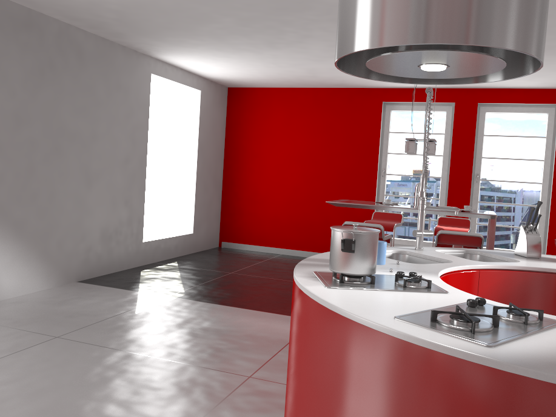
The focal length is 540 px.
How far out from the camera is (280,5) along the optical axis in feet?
13.9

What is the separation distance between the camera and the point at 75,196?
18.1 ft

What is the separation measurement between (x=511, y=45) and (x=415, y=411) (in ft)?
3.31

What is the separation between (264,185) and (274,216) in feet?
1.68

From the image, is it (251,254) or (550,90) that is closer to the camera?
(550,90)

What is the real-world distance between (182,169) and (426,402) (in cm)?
693

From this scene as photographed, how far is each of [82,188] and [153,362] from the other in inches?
107

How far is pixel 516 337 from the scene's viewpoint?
4.67 feet

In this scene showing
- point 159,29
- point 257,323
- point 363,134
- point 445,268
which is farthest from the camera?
point 363,134

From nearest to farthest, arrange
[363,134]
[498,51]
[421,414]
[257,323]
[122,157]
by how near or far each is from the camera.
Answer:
[421,414] < [498,51] < [257,323] < [122,157] < [363,134]

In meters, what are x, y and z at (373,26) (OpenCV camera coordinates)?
(0.27, -0.52, 1.54)

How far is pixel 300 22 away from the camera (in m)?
4.68

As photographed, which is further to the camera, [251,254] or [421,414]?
[251,254]

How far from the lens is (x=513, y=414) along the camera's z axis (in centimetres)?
122

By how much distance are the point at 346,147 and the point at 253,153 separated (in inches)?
59.1

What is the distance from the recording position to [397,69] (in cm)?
184

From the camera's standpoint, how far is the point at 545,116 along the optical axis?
23.8 feet

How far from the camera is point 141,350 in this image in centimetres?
371

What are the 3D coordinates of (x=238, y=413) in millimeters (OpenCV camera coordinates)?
(-208, 1079, 2851)

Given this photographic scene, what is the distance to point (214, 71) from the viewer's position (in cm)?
733

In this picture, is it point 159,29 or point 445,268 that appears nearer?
point 445,268

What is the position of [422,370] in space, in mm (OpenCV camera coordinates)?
(367, 411, 1375)

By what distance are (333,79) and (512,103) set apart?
2435mm
